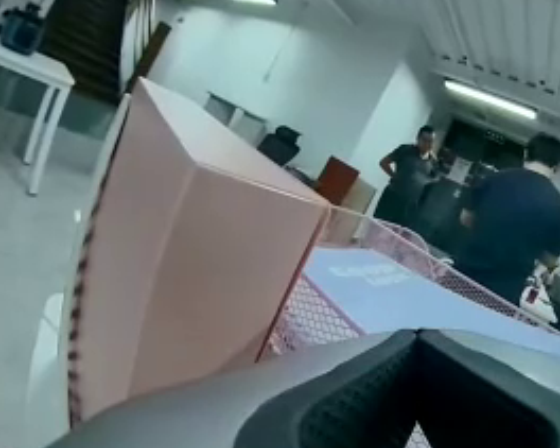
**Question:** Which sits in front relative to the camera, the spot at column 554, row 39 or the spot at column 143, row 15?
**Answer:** spot at column 554, row 39

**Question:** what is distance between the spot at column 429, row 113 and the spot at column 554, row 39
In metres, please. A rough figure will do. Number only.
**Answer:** 2.2

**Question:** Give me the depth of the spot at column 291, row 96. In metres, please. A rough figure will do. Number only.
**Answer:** 3.9

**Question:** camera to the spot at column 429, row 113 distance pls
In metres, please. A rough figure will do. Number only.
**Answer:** 3.9

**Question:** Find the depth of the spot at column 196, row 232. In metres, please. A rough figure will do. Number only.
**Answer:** 0.1

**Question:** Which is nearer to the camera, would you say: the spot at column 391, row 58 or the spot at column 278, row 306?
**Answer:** spot at column 278, row 306

